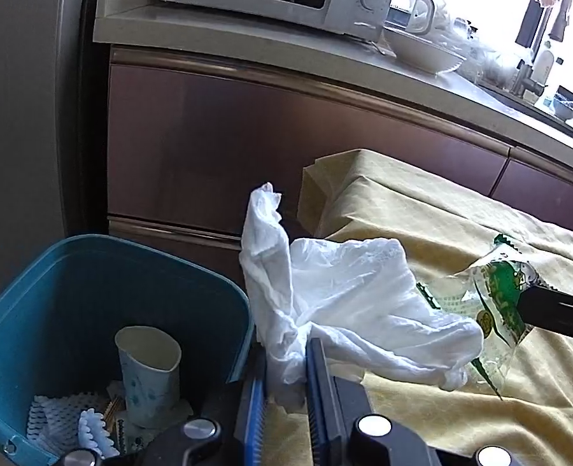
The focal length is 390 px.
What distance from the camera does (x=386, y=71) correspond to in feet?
1.832

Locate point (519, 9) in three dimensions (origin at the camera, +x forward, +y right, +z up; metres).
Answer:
(1.044, 0.821, 0.805)

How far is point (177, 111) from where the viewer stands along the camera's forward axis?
1.906 feet

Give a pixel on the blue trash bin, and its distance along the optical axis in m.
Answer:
(37, 312), 0.273 m

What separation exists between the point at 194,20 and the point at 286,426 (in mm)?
585

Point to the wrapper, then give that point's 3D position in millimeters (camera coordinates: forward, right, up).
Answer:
(496,300), at (160, 96, -30)

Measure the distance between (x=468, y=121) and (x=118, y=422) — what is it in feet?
2.196

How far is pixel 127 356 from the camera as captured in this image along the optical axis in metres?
0.298

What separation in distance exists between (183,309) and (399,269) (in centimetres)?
22.8

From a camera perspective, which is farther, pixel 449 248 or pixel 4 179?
pixel 4 179

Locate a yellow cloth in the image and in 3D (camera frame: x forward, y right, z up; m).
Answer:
(502, 414), at (0.194, 0.133, -0.109)

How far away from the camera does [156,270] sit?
0.315m

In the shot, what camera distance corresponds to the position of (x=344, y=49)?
61.1cm

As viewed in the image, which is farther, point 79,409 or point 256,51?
point 256,51

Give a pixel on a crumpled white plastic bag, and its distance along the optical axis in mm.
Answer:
[343,306], 136 mm

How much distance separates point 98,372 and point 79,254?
13.9cm

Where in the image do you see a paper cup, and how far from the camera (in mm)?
(149,373), 288 mm

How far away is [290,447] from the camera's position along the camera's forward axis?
0.164 m

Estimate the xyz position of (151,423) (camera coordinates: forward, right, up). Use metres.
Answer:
(0.295, -0.117, -0.162)

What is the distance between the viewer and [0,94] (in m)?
0.437

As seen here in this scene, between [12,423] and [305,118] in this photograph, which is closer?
[12,423]

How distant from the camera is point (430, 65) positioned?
693 millimetres
